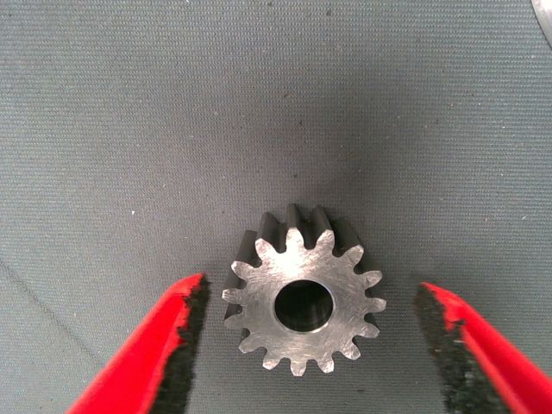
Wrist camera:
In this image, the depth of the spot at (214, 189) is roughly 10.3 cm.
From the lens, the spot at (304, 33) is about 9.2 cm away.
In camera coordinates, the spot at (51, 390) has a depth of 12.4 cm.
